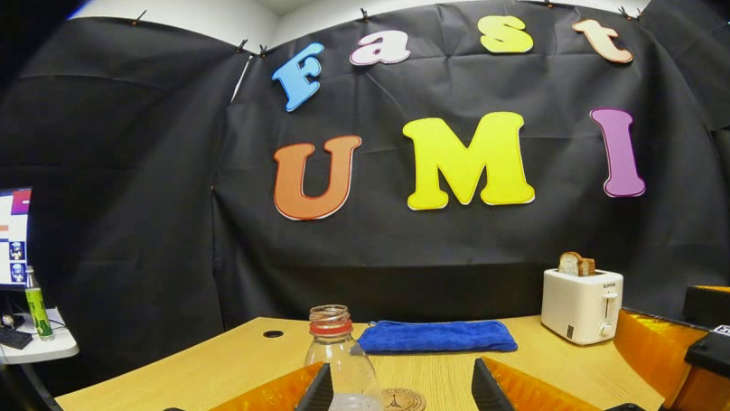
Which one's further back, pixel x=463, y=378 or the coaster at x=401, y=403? Pixel x=463, y=378.
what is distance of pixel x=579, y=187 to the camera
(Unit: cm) ~60.0 cm.
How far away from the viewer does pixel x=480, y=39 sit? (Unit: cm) ~77.9 cm.
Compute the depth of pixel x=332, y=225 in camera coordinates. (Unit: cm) ~78.6 cm.
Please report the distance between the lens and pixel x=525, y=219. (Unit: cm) ~63.0 cm.
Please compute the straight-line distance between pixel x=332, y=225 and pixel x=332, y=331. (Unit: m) ~0.622 m.
